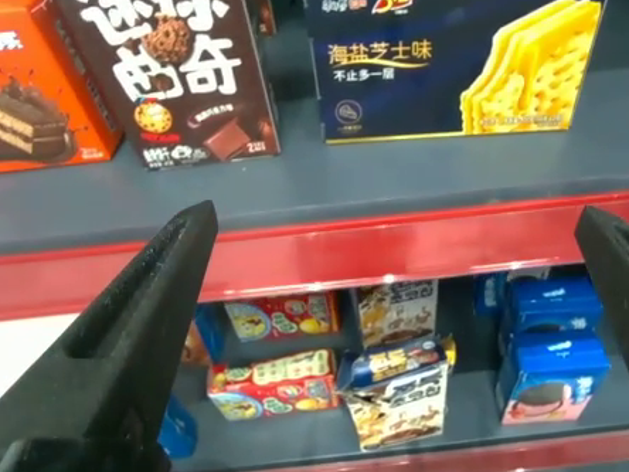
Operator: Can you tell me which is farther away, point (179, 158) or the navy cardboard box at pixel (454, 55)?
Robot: Point (179, 158).
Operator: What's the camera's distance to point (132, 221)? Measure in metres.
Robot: About 0.282 metres from the camera.
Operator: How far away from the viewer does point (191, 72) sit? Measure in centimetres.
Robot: Point (191, 72) sits about 26.4 centimetres away.
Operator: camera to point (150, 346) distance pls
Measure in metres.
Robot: Depth: 0.086 metres.
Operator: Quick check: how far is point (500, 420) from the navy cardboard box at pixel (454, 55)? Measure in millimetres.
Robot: Looks like 467 millimetres.
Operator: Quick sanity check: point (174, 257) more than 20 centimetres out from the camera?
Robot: No.
